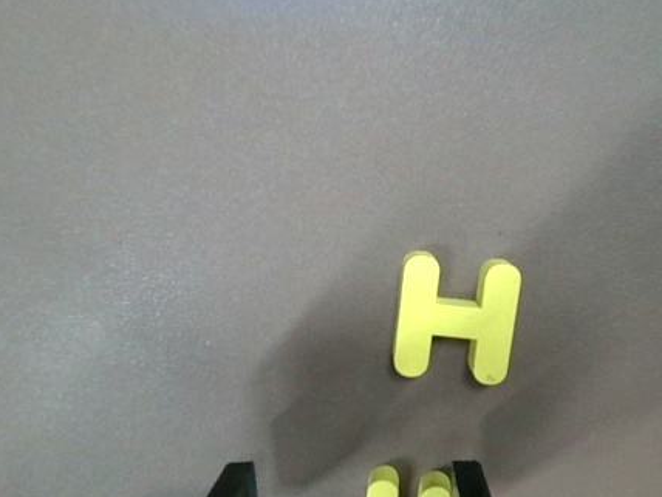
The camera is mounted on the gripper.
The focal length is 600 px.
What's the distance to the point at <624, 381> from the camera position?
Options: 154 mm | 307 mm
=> 154 mm
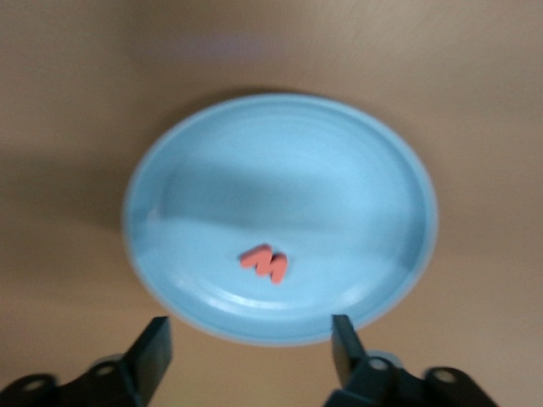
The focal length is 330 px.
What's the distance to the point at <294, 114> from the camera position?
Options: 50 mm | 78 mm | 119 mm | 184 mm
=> 184 mm
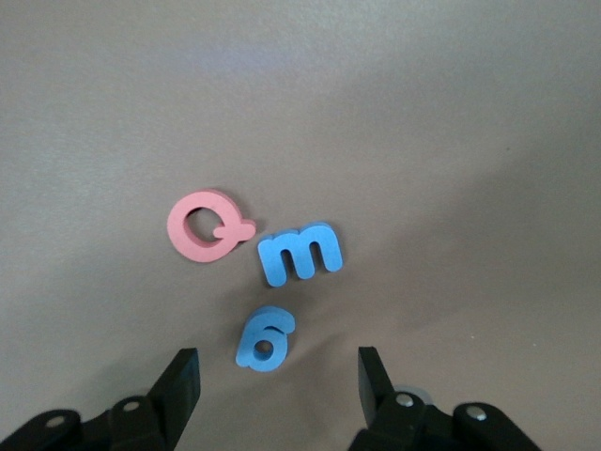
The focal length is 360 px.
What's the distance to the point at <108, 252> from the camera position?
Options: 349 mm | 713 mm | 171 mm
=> 171 mm
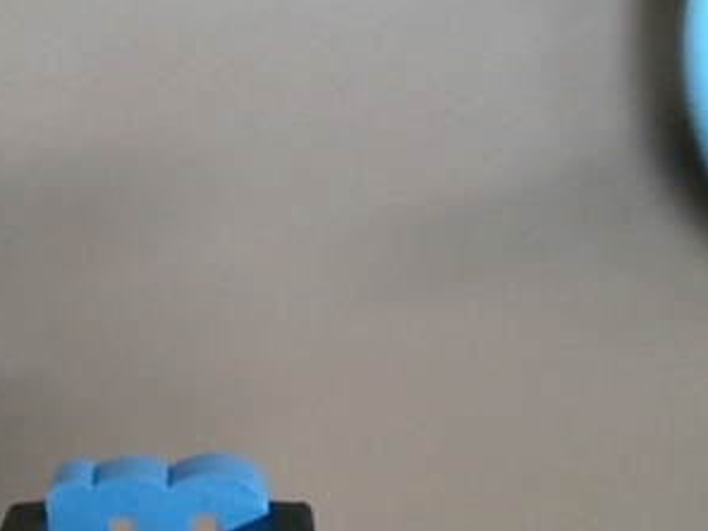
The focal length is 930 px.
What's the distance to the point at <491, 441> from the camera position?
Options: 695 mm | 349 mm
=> 349 mm
